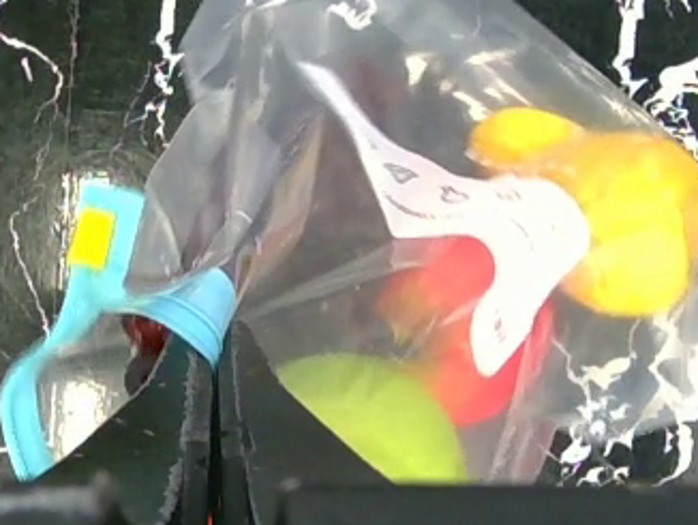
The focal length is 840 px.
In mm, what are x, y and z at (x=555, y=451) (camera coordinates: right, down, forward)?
(84, 78, 367)

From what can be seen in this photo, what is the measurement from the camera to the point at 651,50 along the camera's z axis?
351 millimetres

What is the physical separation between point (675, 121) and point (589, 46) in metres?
0.04

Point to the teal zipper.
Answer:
(20, 397)

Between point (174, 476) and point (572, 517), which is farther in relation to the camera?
point (174, 476)

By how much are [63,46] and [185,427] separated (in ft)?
1.02

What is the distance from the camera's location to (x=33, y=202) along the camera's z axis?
1.203ft

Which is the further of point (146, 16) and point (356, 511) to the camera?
point (146, 16)

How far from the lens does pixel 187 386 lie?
10.7 cm

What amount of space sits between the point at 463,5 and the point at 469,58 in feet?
0.08

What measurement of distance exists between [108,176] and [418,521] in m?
0.35

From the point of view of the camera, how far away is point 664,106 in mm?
352

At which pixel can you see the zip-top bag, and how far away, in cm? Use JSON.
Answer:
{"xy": [388, 28], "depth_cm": 34.9}

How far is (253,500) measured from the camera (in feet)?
0.24

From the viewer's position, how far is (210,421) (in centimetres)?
10.1

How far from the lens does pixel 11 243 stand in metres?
0.37

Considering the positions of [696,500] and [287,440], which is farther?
[287,440]

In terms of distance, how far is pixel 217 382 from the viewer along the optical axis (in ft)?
0.37

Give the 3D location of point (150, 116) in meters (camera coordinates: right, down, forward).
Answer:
(-0.087, -0.064, 0.361)
